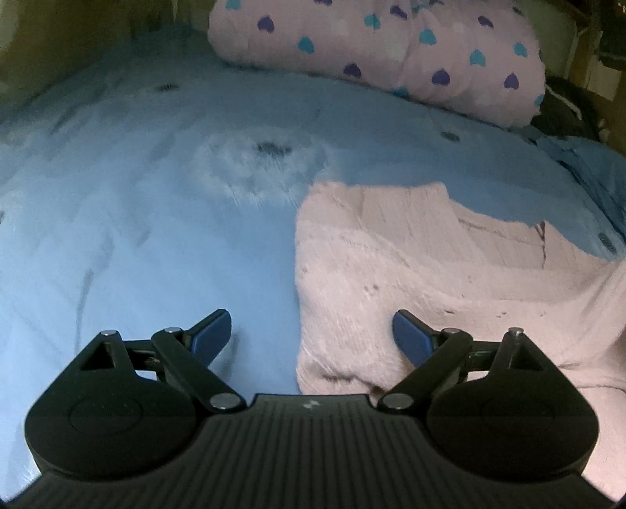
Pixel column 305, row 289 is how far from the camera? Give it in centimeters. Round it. 17 centimeters.
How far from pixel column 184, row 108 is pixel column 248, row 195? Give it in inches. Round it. 11 inches.
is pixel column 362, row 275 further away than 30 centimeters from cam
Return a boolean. False
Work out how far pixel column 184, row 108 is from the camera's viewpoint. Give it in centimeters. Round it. 42 centimeters.
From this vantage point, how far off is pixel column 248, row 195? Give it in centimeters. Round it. 27 centimeters.
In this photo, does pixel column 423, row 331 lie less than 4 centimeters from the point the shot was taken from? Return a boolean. False
